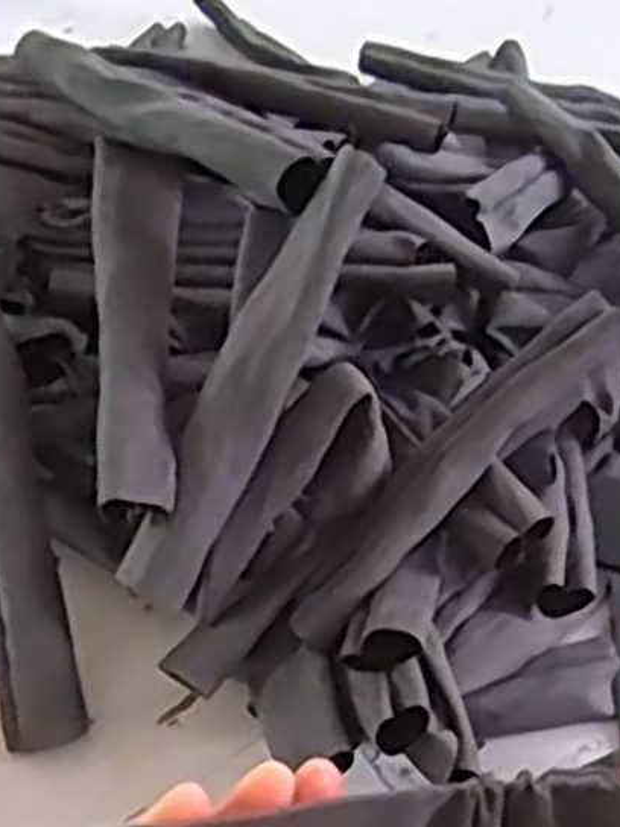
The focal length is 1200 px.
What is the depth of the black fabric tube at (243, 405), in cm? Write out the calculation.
Edges: (353, 150), (151, 601)
Physical size ≈ 18.9 cm
Size in the image = √((353 - 151)² + (601 - 150)²) = 494 px
Depth = focal length · physical size / size in the image = 1200 · 18.9 / 494 = 45.9 cm
